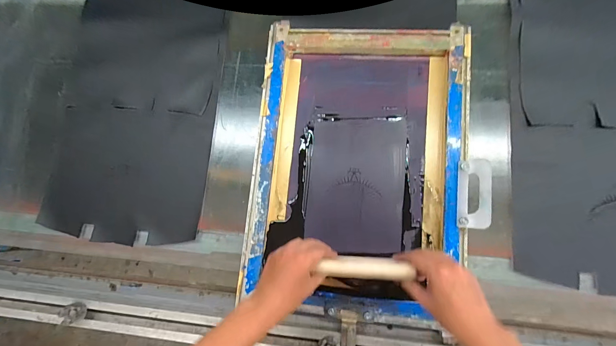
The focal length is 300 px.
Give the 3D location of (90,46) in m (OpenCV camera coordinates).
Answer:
(-0.490, -0.285, 0.674)

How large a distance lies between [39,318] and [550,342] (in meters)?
0.92

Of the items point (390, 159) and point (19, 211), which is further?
point (19, 211)

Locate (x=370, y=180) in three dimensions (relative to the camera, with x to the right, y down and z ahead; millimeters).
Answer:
(120, 14, 574)

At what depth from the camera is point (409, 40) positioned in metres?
0.57

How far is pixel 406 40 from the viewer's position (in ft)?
1.89

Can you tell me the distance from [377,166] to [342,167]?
0.07 meters

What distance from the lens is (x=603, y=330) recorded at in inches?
19.51

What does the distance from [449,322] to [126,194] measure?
624mm

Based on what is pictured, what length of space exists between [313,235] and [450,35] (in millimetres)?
461

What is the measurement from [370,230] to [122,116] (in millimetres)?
569

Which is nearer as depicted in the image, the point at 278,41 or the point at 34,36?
the point at 278,41

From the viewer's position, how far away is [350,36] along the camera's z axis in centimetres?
59.2

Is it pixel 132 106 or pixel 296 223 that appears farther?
pixel 132 106

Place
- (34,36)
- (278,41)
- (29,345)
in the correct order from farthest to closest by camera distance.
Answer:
(29,345), (34,36), (278,41)

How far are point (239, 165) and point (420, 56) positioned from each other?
0.42 metres

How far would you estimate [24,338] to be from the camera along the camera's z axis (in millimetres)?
1254

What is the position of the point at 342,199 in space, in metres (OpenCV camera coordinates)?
(0.067, 0.052, 0.578)

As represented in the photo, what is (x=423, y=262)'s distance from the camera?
41.0 centimetres

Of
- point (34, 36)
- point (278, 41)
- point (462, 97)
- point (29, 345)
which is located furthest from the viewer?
point (29, 345)

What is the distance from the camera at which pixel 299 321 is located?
54.9 cm

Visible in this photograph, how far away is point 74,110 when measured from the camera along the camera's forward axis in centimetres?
64.5

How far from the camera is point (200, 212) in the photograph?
604mm
